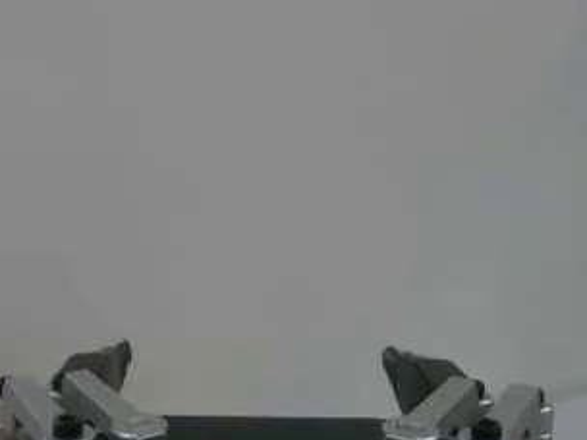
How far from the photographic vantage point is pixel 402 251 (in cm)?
66.0

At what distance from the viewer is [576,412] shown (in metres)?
0.63

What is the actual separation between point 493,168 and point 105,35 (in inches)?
16.57

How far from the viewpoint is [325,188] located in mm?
657

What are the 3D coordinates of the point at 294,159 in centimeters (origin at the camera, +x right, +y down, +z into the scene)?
(-0.1, -6.3, 65.5)

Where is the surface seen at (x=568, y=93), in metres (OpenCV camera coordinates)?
(0.267, -0.124, 0.643)

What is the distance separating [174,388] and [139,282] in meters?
0.12

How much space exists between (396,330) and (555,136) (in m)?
0.25

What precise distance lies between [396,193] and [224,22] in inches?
9.78

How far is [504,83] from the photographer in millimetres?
644

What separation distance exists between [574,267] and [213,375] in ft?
1.25

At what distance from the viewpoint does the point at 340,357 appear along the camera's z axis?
67.1 centimetres

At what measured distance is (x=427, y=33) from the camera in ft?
2.11

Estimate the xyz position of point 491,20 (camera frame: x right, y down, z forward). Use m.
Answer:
(0.194, -0.197, 0.640)

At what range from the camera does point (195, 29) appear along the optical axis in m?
0.65

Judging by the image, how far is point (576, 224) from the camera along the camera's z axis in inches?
25.72

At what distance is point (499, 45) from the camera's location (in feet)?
2.10

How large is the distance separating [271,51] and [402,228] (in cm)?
22.5
